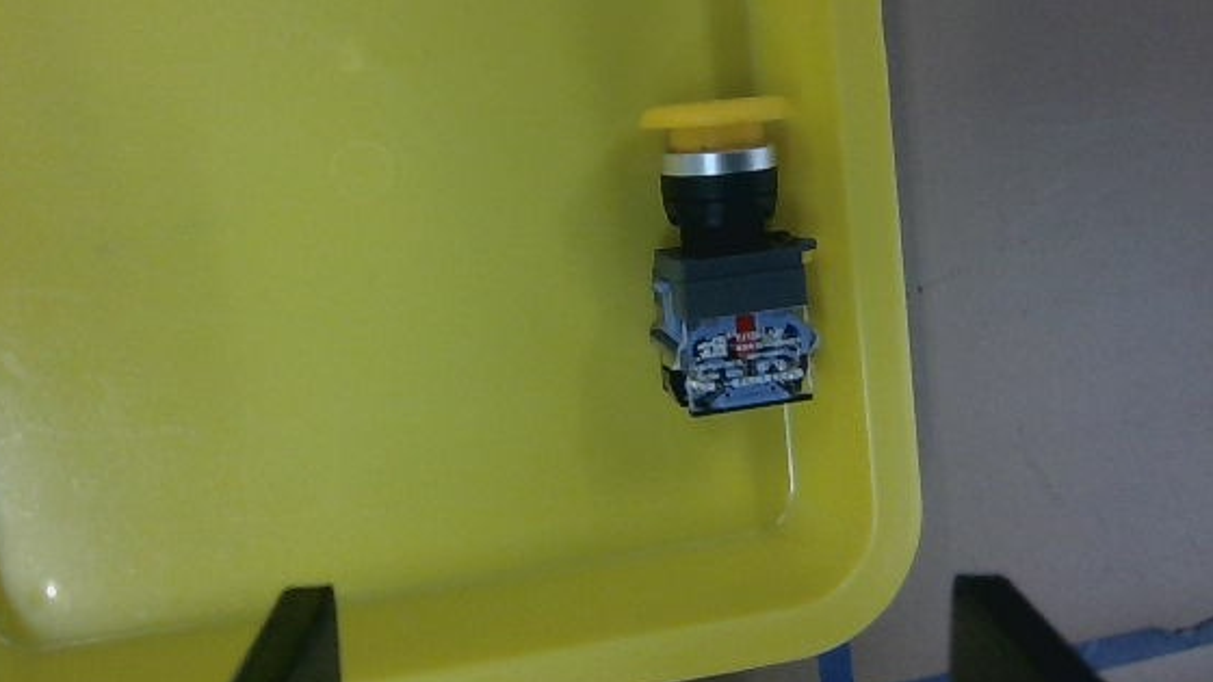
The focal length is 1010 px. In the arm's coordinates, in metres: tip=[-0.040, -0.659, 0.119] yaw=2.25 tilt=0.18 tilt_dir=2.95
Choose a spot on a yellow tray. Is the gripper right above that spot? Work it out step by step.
Yellow tray: pixel (278, 33)
Where the gripper would land: (551, 458)
Gap right in the image ≈ -0.068 m
Gap up in the image ≈ 0.112 m
Image right, in the arm's axes = (cos(yaw), sin(yaw)) = (cos(2.25), sin(2.25)) = (-0.628, 0.778)
Image up, in the arm's axes = (-sin(yaw), cos(yaw)) = (-0.778, -0.628)
Move = gap right × image right + gap up × image up = -0.068 × (-0.628, 0.778) + 0.112 × (-0.778, -0.628) = (-0.044, -0.123) m
Target = tip + move = (-0.040, -0.659) + (-0.044, -0.123) = (-0.084, -0.782) m
Length of the move = √((-0.044)² + (-0.123)²) = 0.131 m
Lined up (within 0.02 m)? 0.131 ≥ 0.02, so no
